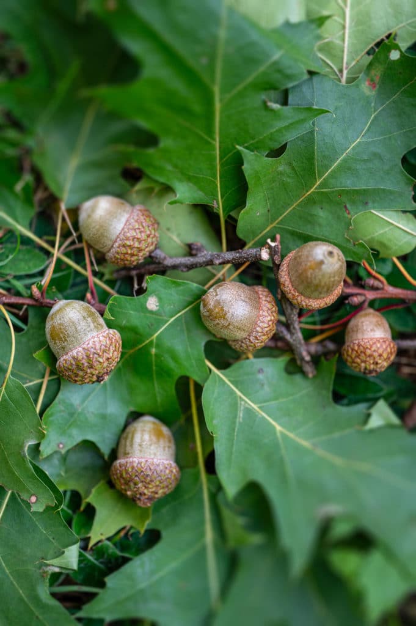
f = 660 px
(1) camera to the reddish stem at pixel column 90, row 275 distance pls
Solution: Maybe 19.0 centimetres.
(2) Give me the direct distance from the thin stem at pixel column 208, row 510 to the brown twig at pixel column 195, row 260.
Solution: Looks like 6.9 centimetres.
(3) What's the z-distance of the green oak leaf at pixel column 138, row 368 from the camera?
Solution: I'd estimate 18.6 centimetres.
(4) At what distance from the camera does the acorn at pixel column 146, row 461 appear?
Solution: It's about 18.1 centimetres away.
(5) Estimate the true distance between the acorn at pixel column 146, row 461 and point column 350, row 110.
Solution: They're about 10.9 centimetres apart.
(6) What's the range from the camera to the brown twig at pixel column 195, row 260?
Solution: Somewhere near 18.7 centimetres.
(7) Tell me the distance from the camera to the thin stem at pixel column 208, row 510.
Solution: The camera is 18.2 centimetres from the thin stem at pixel column 208, row 510.
